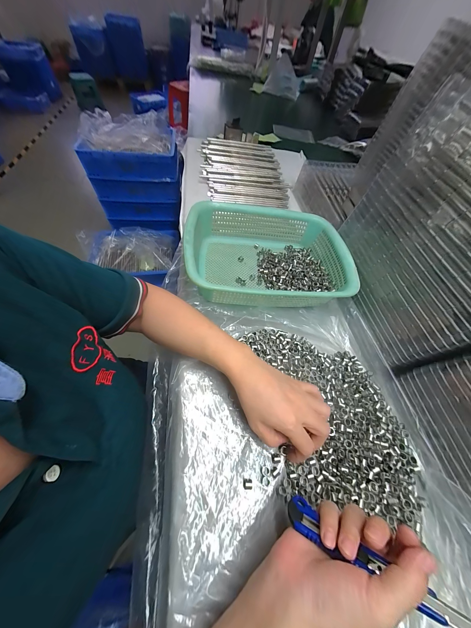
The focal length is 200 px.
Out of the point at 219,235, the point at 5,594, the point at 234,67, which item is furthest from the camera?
the point at 234,67

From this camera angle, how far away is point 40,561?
0.134 meters

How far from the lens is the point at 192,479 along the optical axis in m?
0.239

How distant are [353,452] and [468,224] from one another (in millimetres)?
300

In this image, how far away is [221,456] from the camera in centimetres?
25.6

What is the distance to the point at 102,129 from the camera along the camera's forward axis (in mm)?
838

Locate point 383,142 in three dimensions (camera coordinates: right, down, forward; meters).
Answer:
(0.370, -0.429, 0.508)

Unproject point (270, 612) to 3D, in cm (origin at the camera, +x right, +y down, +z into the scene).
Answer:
(2.6, 22.5, 15.3)

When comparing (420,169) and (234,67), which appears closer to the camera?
(420,169)

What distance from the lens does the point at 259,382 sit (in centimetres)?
24.0

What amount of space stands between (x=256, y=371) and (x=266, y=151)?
72.6 cm

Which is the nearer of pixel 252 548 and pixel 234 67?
pixel 252 548

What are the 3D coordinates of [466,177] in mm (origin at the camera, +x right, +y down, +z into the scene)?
(251, -149, 221)

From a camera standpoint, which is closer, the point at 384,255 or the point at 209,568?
the point at 209,568

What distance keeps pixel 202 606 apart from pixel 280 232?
54.6 cm

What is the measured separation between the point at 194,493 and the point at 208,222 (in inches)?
17.27

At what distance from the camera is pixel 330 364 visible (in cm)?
33.7

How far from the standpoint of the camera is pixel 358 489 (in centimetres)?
25.0

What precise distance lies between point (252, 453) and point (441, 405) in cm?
24.8

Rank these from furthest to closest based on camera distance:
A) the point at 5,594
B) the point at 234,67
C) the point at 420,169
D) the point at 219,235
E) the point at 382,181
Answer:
the point at 234,67 → the point at 219,235 → the point at 382,181 → the point at 420,169 → the point at 5,594

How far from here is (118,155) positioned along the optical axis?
2.857 ft

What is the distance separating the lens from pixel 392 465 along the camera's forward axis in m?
0.260

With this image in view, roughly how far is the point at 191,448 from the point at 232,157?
74.7cm
